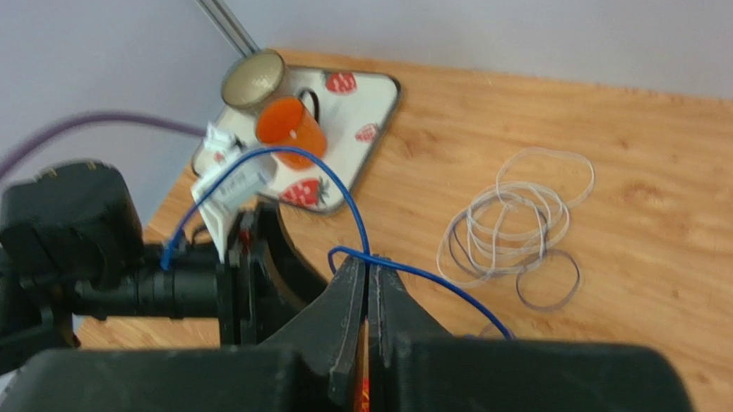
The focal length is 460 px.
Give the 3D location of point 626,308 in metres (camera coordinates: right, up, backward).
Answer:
(0.279, -0.110, -0.483)

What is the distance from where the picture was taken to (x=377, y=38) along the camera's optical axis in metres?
0.761

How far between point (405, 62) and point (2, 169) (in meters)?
0.646

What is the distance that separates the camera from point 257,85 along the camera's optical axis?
799 mm

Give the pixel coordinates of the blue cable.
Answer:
[287,151]

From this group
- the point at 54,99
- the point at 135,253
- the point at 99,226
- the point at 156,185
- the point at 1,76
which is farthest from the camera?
the point at 156,185

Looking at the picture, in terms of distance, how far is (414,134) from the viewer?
0.700m

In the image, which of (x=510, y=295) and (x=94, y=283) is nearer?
(x=94, y=283)

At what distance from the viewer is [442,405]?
0.103ft

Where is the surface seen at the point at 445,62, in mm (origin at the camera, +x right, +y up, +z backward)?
(128, 231, -736)

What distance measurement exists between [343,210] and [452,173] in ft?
0.554

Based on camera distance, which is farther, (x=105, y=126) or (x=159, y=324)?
(x=105, y=126)

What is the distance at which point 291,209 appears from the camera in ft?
2.372

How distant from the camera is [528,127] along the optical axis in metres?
0.631

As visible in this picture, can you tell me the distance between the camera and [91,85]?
0.748m

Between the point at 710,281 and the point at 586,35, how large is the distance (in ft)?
1.038

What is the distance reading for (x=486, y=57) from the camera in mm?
679

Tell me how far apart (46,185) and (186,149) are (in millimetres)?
676
